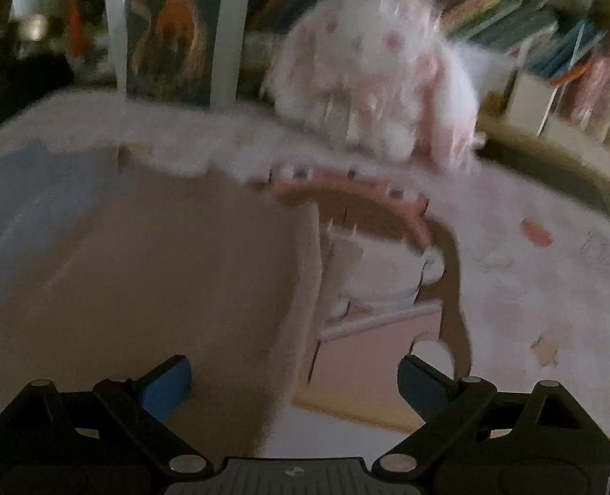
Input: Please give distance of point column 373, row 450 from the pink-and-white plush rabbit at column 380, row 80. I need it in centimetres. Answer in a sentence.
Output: The distance of point column 373, row 450 from the pink-and-white plush rabbit at column 380, row 80 is about 29.5 centimetres.
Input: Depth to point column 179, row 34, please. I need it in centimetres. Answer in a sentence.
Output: The camera depth at point column 179, row 34 is 36.4 centimetres.
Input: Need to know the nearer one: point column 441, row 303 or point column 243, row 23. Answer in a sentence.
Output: Measured from the camera, the closer of point column 441, row 303 and point column 243, row 23 is point column 441, row 303.
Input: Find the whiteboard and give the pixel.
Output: I can't see the whiteboard here.
